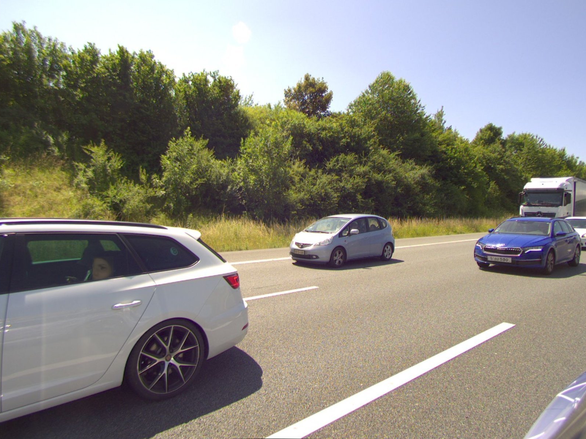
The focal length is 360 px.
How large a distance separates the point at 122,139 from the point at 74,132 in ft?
9.79

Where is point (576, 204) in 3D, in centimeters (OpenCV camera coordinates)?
(1906, -97, 2531)

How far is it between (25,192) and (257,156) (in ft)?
36.8

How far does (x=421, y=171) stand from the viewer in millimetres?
30504

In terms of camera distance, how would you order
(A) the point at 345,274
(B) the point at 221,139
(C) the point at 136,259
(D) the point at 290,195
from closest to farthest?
(C) the point at 136,259, (A) the point at 345,274, (D) the point at 290,195, (B) the point at 221,139

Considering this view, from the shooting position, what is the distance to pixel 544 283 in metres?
8.42

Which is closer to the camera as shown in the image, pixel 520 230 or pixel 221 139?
pixel 520 230

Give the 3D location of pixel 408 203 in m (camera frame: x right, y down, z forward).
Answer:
(9.28, -1.22, 29.69)

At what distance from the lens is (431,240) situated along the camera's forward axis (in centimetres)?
2047

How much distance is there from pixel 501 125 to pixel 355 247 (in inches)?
2270

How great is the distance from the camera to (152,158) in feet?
72.7

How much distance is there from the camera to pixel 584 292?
7299mm

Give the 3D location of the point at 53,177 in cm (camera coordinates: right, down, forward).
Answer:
(-1162, -195, 1716)

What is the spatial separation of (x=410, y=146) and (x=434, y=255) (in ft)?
77.3

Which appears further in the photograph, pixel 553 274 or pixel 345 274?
pixel 553 274

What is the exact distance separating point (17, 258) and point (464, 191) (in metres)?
38.9

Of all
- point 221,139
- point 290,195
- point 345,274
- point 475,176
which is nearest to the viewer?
point 345,274

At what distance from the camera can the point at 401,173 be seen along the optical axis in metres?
29.3

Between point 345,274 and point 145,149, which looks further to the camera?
point 145,149

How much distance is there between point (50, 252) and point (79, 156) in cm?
1986

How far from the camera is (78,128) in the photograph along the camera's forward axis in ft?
68.3

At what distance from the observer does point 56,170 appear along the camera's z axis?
57.8ft

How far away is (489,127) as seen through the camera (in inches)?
2307
